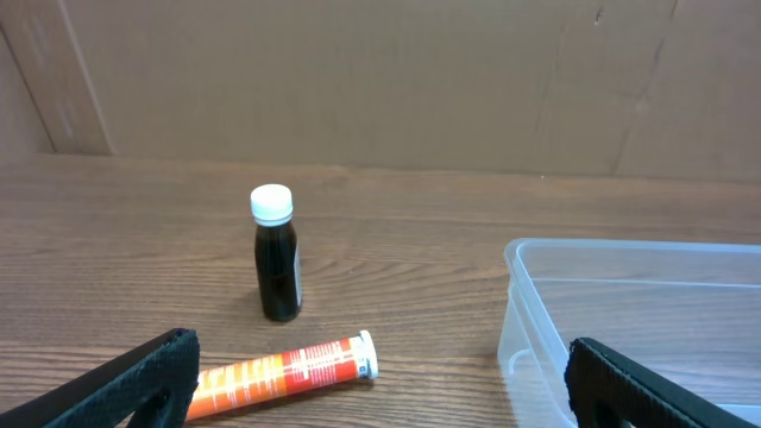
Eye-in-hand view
Left or right of the claw is the container at [661, 297]?
Right.

Find the gripper displacement, left-right and up-down in the camera view, that aligns it with the orange tube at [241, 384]. In centimeters, please.
Left by 9.0 cm and down by 13.3 cm.

how far left or right do the fingers have to go to be in line with the bottle at [276, 245]
In centimeters, please.
Left by 7.9 cm.

Does the white cap at [270, 195] sit on the left-hand side of the gripper in this picture? Write 1 for yes and 0 for no.
1

